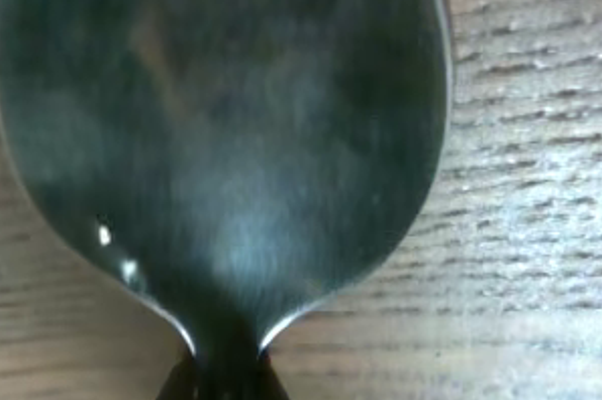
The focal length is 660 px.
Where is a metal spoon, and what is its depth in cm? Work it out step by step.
Pixel: (221, 65)
Endpoints: (13, 157), (437, 157)
Size in pixels = 437 - 13 = 424 px
True size ≈ 4.8 cm
Depth = focal length · true size / size in pixels = 660 · 4.8 / 424 = 7.5 cm
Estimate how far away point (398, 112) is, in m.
0.07
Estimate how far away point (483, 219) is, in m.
0.08
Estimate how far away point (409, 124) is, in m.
0.07
